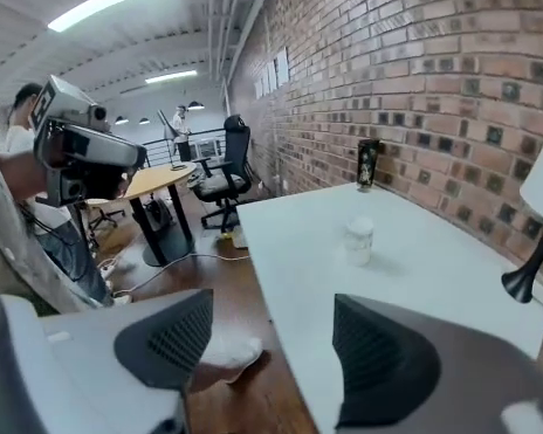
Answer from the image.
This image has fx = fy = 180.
closer to viewer the point at x=215, y=149 vs the point at x=296, y=250: point at x=296, y=250
lens-to-point at x=174, y=191 distance (feet): 5.0
the point at x=242, y=48 range from camera (feet): 7.1
camera-to-point at x=304, y=260 distance (feet): 1.3
larger camera distance the point at x=188, y=101 or the point at x=248, y=49: point at x=188, y=101
